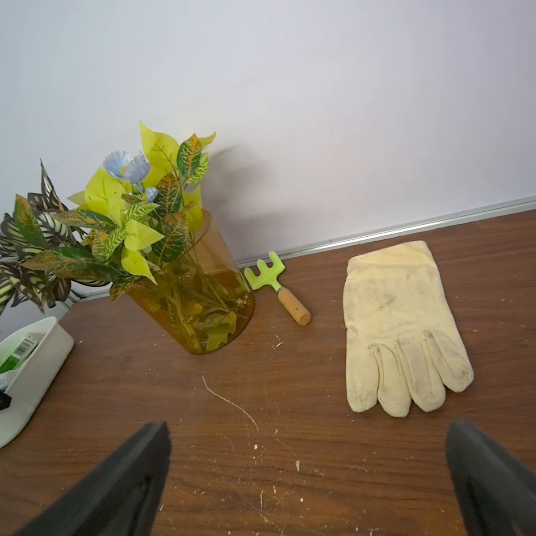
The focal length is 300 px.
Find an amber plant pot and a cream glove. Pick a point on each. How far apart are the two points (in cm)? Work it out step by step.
Amber plant pot: pixel (195, 315), depth ≈ 45.0 cm
Cream glove: pixel (401, 324), depth ≈ 38.1 cm
Offset across the image ≈ 28.3 cm
Depth offset = 45.0 − 38.1 = 6.9 cm
Total distance = √(offset across the image² + depth offset²) = √(28.3² + 6.9²) = 29.1 cm
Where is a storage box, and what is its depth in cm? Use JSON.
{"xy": [36, 371], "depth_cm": 56.7}
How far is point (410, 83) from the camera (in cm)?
41.8
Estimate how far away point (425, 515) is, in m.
0.26
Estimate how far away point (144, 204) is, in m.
0.33
